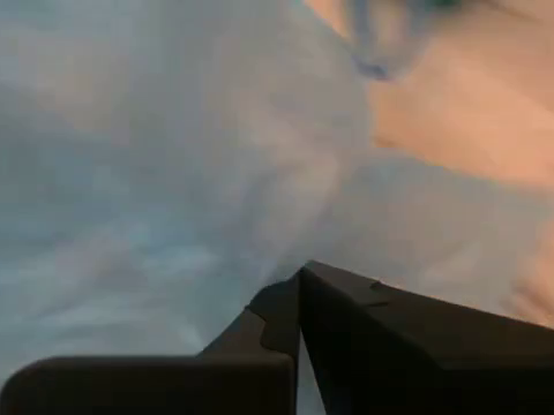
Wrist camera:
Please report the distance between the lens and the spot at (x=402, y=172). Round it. About 0.32m
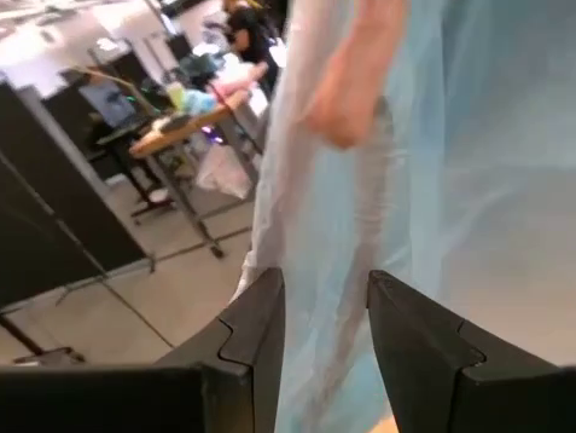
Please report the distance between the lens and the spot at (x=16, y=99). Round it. About 2.95m
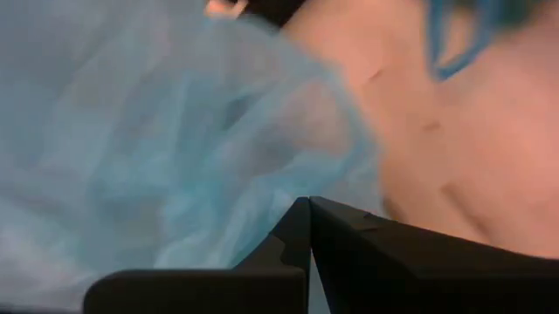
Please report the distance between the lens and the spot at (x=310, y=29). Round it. About 0.42m
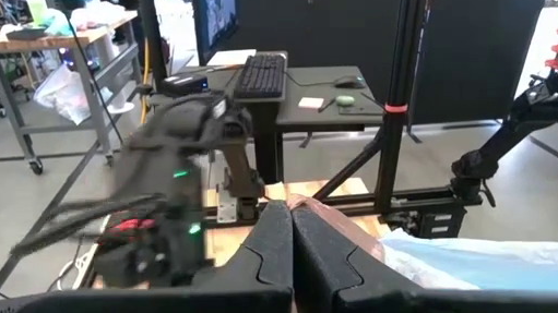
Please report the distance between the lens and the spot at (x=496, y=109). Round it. About 2.96m
